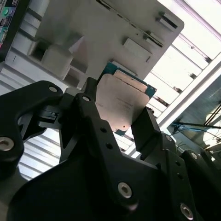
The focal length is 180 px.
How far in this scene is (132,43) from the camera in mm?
324

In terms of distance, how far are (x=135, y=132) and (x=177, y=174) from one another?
0.217 ft

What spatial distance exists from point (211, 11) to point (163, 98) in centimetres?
17.8

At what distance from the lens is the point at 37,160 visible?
486 millimetres

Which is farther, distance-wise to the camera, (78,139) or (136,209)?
(78,139)

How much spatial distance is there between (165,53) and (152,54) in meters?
0.03

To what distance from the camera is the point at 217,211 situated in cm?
8.7

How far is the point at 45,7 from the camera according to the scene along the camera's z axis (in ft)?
1.01

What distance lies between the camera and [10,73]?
0.37 metres

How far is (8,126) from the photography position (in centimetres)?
6.9

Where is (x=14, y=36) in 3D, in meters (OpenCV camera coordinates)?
(-0.171, -0.130, 0.316)

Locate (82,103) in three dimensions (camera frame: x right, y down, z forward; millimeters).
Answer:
(-16, -4, 104)

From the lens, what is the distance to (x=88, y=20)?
0.32 m

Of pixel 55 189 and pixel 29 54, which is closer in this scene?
pixel 55 189

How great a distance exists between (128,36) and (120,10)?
4.5 centimetres

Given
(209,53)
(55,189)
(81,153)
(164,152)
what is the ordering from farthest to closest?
(209,53) → (164,152) → (81,153) → (55,189)

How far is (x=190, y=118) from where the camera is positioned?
4.477ft

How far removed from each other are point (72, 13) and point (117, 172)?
314 millimetres

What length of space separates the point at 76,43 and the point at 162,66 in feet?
0.57

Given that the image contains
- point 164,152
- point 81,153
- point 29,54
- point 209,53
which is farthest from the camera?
point 209,53

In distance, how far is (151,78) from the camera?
37.2cm

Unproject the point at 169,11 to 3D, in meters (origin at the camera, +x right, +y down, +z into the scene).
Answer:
(0.100, -0.167, 0.306)

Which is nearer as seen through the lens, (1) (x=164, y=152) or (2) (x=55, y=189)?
(2) (x=55, y=189)
